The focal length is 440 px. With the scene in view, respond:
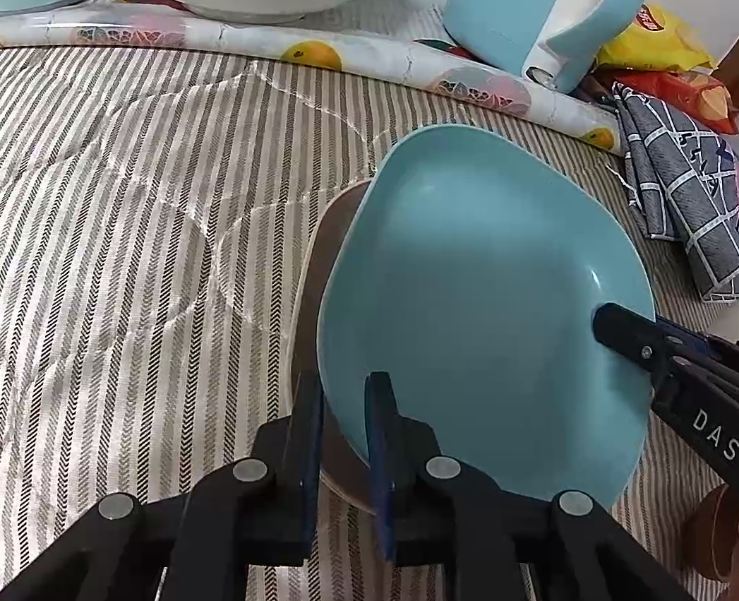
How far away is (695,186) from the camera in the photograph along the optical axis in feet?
0.856

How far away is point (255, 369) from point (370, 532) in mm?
78

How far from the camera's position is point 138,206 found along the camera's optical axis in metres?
0.175

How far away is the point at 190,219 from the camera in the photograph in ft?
0.595

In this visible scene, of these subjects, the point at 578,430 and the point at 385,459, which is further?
the point at 578,430

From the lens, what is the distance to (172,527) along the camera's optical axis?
67mm

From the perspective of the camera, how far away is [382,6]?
0.331m

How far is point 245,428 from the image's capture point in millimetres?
152

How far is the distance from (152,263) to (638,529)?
28.6 cm

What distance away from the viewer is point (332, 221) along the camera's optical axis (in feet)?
0.535

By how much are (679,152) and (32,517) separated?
1.481ft

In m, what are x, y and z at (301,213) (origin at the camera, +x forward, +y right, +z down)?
(0.201, -0.032, -0.041)

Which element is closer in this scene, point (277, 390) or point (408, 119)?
point (277, 390)

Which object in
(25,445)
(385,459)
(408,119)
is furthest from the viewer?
(408,119)

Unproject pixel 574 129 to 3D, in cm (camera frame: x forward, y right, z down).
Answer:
(30.5, 16.9, -13.5)

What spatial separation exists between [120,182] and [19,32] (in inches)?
6.53

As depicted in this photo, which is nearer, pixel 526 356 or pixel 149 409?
pixel 149 409

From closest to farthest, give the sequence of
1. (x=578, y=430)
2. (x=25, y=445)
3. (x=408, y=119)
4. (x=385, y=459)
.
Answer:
(x=385, y=459) → (x=25, y=445) → (x=578, y=430) → (x=408, y=119)

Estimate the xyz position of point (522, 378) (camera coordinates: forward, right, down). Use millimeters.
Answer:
(166, 62, 32)

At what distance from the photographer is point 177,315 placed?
16.2 cm

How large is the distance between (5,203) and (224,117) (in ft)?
0.416

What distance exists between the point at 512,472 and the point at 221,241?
0.501 feet

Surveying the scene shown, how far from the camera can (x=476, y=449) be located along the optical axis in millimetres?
146
